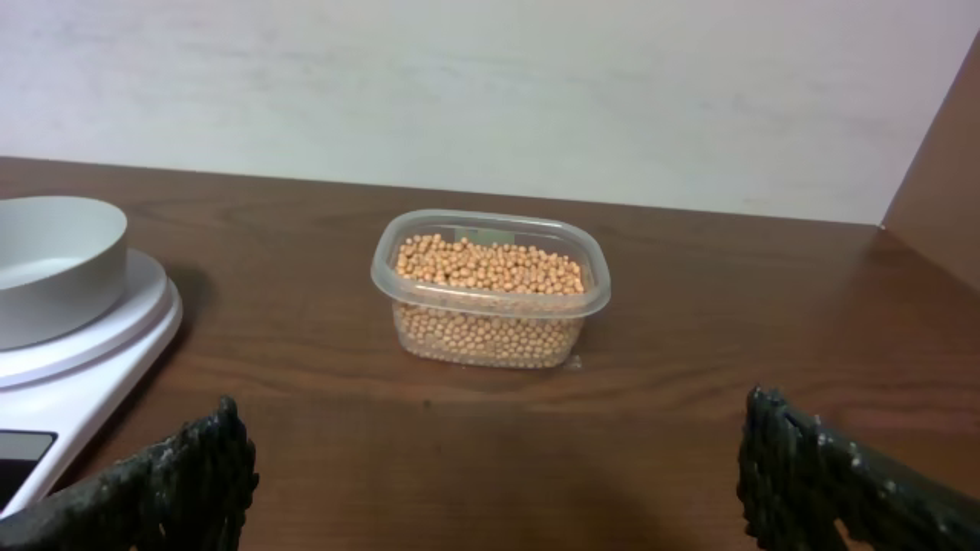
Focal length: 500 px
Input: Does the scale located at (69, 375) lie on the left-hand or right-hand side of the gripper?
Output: Left
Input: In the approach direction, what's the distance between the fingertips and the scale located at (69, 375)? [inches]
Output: Around 6.4 in
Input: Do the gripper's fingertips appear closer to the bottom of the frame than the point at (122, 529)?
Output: No
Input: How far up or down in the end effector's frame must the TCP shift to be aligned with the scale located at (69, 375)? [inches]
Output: Down: 4.0 in
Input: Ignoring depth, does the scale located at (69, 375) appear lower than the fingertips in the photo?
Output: No
